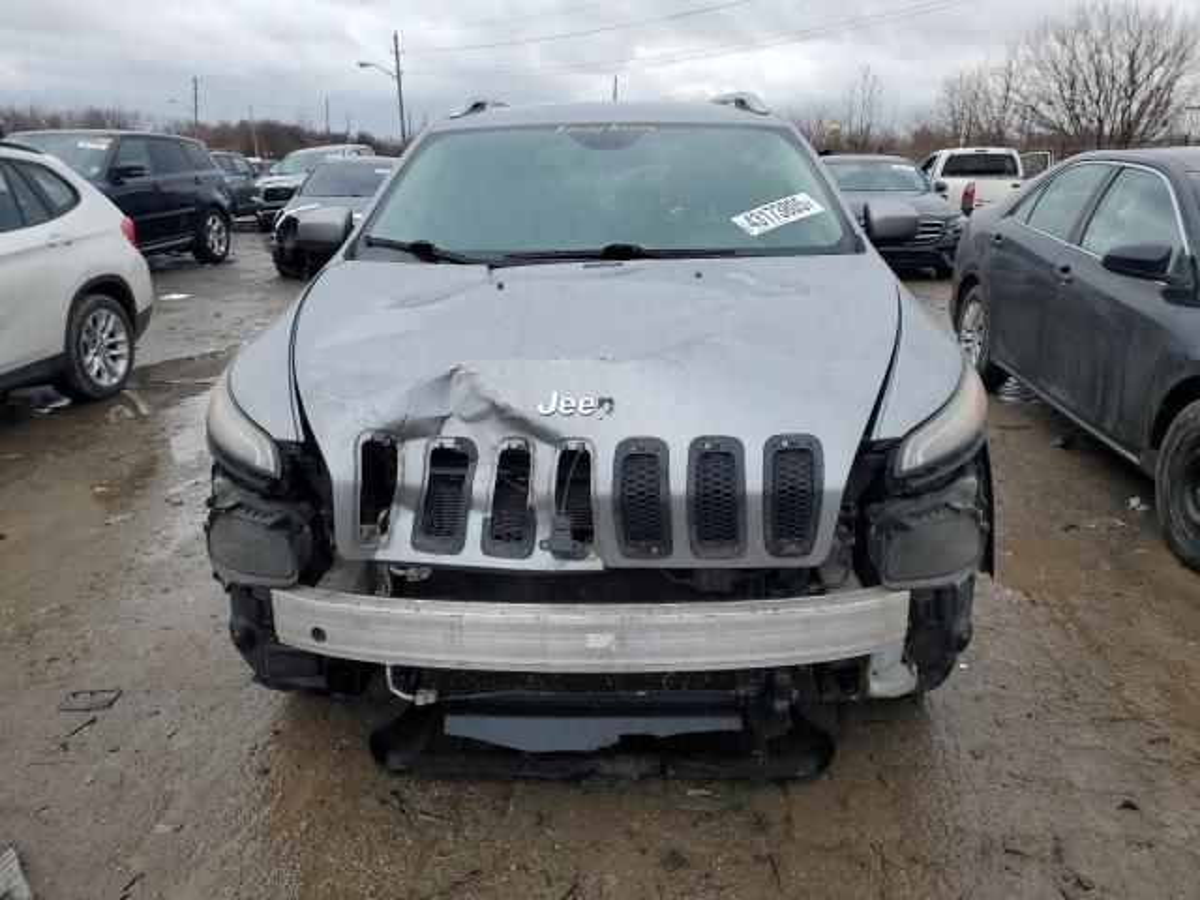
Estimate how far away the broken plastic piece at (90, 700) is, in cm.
325.6
